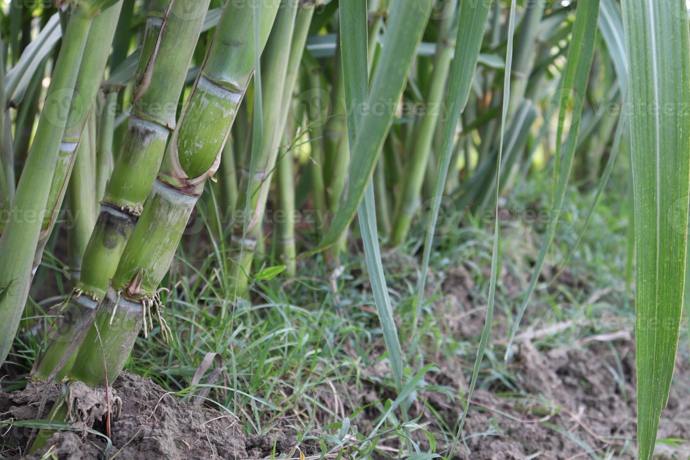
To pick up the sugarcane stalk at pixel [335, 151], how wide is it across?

2.9 centimetres

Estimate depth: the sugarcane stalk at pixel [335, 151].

102.4 centimetres

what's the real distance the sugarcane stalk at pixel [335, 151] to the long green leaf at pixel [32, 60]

38.3 centimetres

